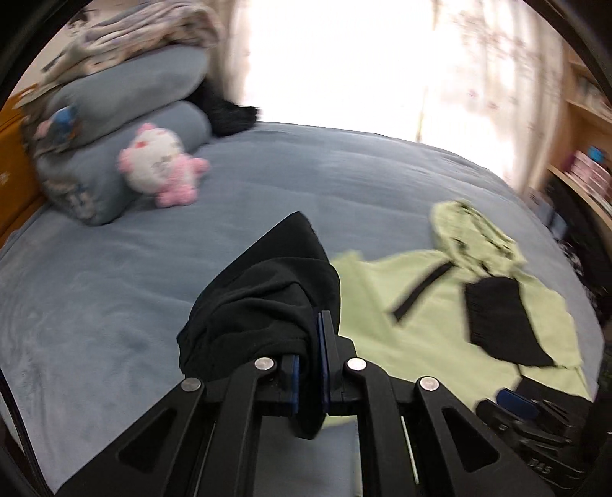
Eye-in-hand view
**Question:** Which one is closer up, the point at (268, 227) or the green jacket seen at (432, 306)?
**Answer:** the green jacket seen at (432, 306)

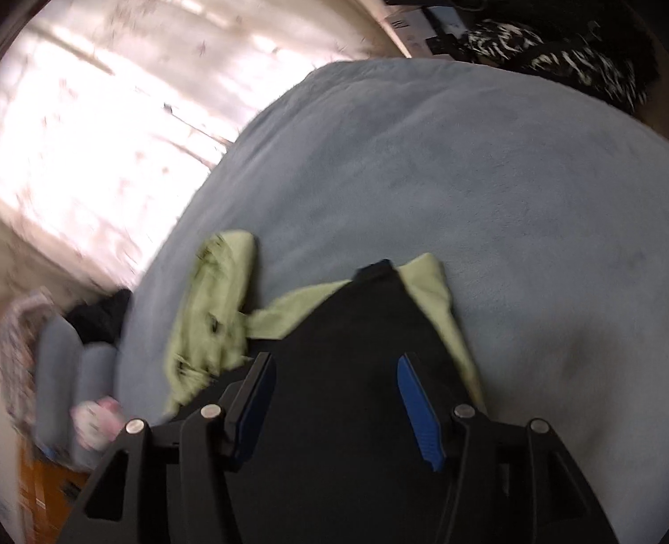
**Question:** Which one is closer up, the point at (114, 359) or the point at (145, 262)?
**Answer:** the point at (114, 359)

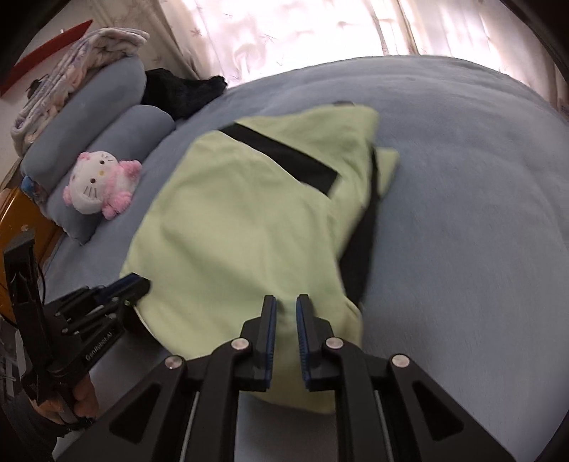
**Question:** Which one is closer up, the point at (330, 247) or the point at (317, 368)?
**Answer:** the point at (317, 368)

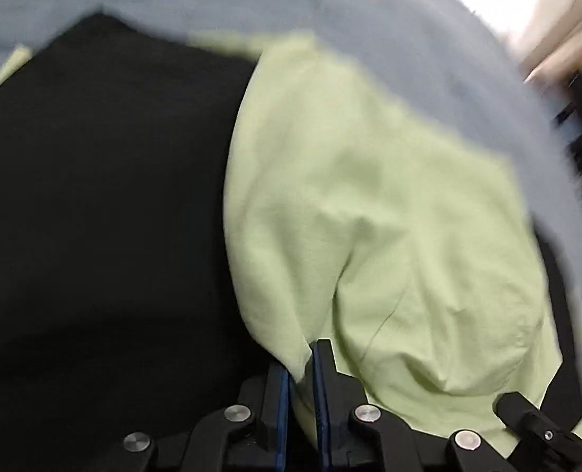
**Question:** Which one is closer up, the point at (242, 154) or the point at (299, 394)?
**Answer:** the point at (299, 394)

